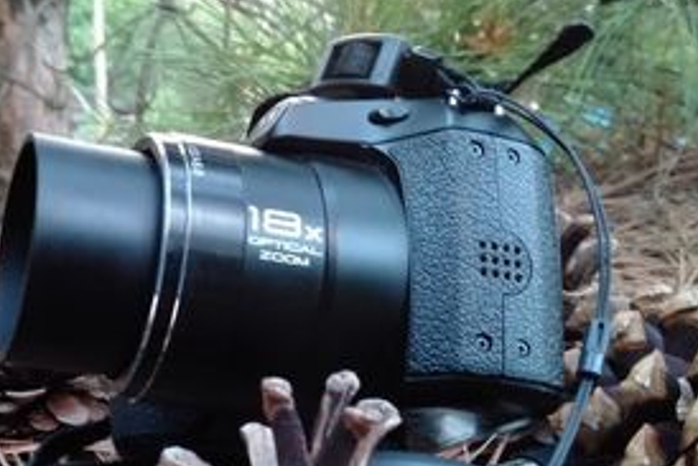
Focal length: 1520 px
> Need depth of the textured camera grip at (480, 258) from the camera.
Relative to the camera, the textured camera grip at (480, 258) sits at a depth of 33.8 centimetres.
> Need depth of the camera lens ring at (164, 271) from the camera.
Relative to the camera, the camera lens ring at (164, 271) sits at a depth of 32.2 centimetres.
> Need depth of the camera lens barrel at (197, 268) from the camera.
Relative to the camera, the camera lens barrel at (197, 268) sits at a depth of 32.4 centimetres.
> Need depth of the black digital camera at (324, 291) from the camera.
Relative to the camera, the black digital camera at (324, 291) sits at a depth of 33.1 centimetres.
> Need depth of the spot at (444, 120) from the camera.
Relative to the camera, the spot at (444, 120) sits at a depth of 34.7 centimetres.
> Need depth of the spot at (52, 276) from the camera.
Relative to the camera, the spot at (52, 276) sits at a depth of 31.6 centimetres.
